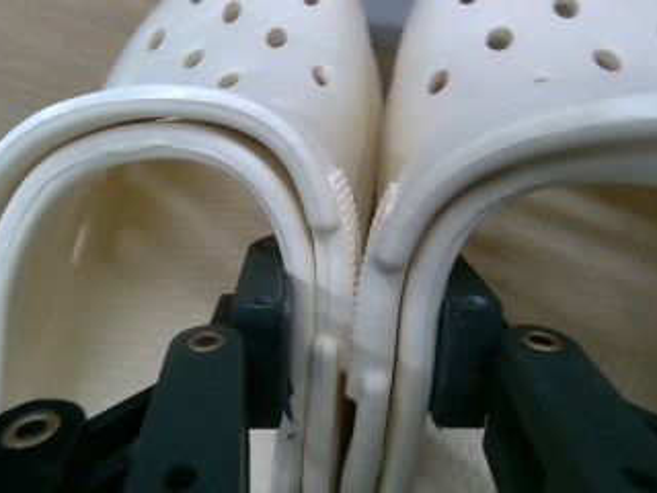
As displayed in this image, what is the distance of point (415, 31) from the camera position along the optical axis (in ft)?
0.40

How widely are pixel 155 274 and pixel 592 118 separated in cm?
16.0

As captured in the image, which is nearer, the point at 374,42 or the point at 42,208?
the point at 42,208

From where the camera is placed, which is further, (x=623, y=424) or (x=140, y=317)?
(x=140, y=317)

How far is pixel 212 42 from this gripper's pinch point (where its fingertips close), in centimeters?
7.2

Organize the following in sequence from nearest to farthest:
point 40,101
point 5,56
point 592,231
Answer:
point 592,231, point 40,101, point 5,56

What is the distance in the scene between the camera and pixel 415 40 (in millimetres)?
117

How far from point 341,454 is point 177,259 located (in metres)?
0.12

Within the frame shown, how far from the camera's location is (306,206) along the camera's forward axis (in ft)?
0.27

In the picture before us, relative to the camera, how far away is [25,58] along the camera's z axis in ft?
0.87

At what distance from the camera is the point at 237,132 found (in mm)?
83

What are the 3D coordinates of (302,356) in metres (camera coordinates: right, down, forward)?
(-0.005, 0.020, 0.083)

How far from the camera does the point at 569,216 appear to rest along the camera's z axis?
0.16 meters

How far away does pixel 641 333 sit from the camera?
0.434ft

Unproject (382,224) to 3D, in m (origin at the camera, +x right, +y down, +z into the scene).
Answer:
(0.009, -0.004, 0.074)

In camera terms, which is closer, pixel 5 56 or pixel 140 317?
pixel 140 317

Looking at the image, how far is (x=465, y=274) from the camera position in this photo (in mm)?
84

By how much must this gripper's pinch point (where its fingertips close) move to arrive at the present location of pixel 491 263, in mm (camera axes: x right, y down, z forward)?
(53, 0, 48)

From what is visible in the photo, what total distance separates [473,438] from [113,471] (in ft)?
0.34

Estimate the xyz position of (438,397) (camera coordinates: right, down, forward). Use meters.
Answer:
(0.019, 0.026, 0.079)

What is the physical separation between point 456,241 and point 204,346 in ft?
0.14

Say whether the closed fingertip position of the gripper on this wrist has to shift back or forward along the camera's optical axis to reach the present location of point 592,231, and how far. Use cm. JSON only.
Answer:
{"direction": "forward", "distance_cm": 4.5}

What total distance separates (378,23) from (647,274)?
15.2 cm

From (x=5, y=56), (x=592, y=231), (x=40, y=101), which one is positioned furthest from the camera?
(x=5, y=56)

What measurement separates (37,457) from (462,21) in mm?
116

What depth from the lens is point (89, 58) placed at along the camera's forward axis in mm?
255

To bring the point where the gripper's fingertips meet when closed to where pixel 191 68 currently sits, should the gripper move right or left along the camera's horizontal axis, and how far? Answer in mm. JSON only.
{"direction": "left", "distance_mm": 38}
